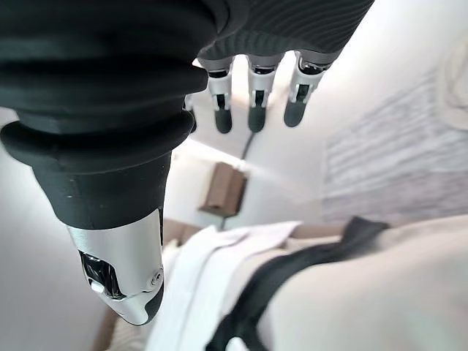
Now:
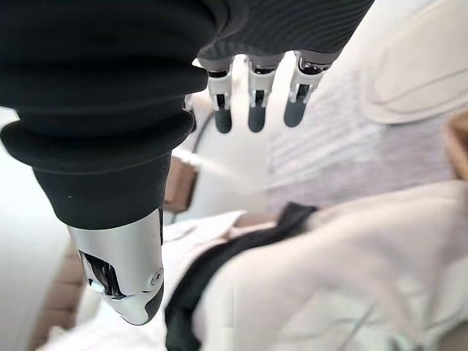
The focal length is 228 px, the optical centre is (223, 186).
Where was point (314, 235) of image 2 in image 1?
[387, 256]
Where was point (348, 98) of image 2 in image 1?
[420, 101]
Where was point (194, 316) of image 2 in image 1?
[260, 326]
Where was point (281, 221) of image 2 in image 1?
[347, 237]
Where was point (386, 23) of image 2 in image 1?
[462, 20]
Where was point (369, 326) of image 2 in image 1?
out of view
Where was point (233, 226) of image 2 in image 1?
[290, 237]
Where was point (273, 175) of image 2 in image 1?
[330, 184]
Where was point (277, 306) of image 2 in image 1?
[351, 327]
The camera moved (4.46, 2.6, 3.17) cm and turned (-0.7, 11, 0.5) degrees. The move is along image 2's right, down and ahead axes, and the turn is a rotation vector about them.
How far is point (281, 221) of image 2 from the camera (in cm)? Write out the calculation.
Same point in image 1: (347, 237)
Lens distortion: small
Corrected for the turn = (347, 237) rotated by (0.7, -11, -0.5) degrees = (295, 229)
Disparity in x = 295 - 281 = 14 px
Pixels from centre = 295 - 223 = 72 px
Depth = (focal length * move right - pixels from centre * move ahead) / disparity = (228 * 4.46 - 72 * 3.17) / 14 = (1016.88 - 228.24) / 14 = 788.64 / 14 = 56.3 cm
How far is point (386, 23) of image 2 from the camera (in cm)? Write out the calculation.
Same point in image 1: (462, 20)
Lens distortion: too large to triangulate
Depth: about 83.9 cm
